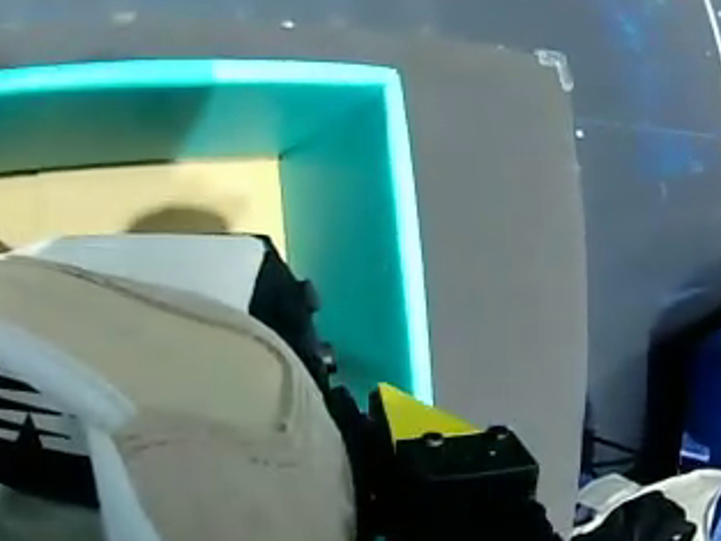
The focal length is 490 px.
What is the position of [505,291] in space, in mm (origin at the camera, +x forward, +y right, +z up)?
(379, 115, -18)

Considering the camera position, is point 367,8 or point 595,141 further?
point 595,141

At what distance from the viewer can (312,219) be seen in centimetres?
24.7

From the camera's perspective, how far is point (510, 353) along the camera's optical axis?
384 millimetres

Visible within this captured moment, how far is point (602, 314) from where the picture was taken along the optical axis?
1.470 m

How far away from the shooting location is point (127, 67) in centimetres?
12.8

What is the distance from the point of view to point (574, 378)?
16.79 inches

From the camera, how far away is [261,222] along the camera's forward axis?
0.921ft

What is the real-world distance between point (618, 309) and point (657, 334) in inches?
13.06

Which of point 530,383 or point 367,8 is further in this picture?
point 530,383

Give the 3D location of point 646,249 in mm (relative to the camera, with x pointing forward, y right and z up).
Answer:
(1571, 1045, 48)

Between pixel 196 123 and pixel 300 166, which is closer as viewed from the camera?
pixel 196 123

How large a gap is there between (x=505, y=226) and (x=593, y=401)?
54.49 inches

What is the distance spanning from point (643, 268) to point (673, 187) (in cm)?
39.9

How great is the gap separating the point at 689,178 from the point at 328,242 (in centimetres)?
209.5

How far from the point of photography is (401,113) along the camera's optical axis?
0.169 meters

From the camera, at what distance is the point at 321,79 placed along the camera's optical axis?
156 mm
